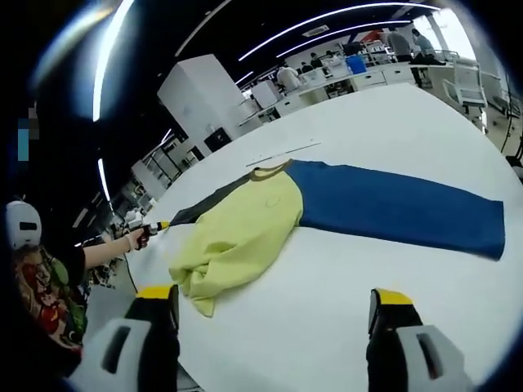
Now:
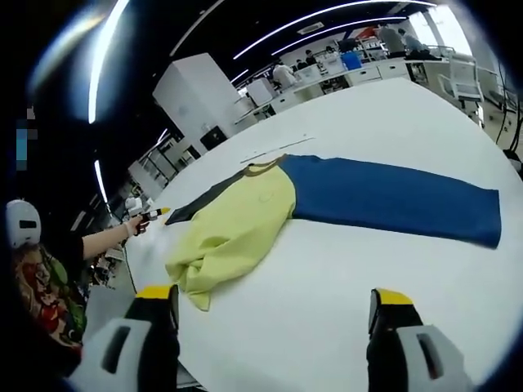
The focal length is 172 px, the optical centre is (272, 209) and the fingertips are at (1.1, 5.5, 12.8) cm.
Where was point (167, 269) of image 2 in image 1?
[170, 273]
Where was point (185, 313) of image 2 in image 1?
[188, 317]
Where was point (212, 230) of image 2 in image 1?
[217, 235]
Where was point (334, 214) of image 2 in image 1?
[342, 223]
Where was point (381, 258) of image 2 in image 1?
[385, 268]
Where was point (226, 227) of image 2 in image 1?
[232, 231]
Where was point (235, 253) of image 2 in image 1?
[241, 260]
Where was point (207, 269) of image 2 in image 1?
[212, 275]
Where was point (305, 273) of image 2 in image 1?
[311, 282]
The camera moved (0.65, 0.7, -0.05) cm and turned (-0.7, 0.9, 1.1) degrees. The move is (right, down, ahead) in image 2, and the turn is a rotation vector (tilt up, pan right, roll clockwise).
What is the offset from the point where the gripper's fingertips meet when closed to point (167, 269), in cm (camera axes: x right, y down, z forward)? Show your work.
Same point in image 1: (170, 273)
Lens distortion: too large to triangulate
Estimated depth ≈ 27.4 cm
Right of the camera ≈ -20.4 cm
Down from the camera ≈ 11.6 cm
From the fingertips = (right, down, depth) - fingertips = (-20.4, 11.6, 27.4) - (1.1, 5.5, 12.8) = (-21.5, 6.1, 14.6) cm
Is that point where the fingertips would close? no
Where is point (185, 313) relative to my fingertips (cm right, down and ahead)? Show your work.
Same point in image 1: (188, 317)
Lens distortion: too large to triangulate
Estimated depth ≈ 22.9 cm
Right of the camera ≈ -14.9 cm
Down from the camera ≈ 17.9 cm
From the fingertips = (right, down, depth) - fingertips = (-14.9, 17.9, 22.9) - (1.1, 5.5, 12.8) = (-16.0, 12.4, 10.1) cm
Is that point where the fingertips would close? no
